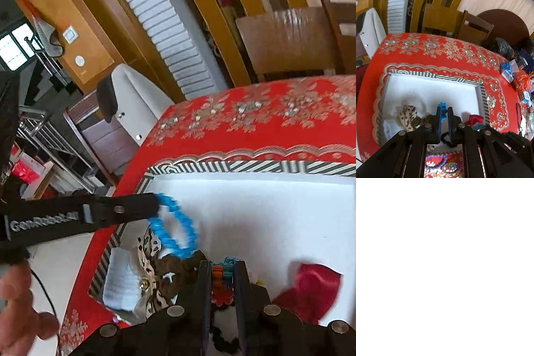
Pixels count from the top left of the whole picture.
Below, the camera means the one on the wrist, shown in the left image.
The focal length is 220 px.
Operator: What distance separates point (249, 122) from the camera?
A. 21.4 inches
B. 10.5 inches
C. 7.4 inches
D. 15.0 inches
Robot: D
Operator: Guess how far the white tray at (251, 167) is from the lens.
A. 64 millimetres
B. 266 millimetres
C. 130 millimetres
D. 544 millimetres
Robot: B
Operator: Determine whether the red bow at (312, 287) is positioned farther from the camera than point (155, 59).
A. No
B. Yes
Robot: A
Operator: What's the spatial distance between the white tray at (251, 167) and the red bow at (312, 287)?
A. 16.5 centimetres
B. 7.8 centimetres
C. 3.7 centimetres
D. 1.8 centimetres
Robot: A
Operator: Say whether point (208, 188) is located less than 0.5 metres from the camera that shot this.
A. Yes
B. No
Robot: A
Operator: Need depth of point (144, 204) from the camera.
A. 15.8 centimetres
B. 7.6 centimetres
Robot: A
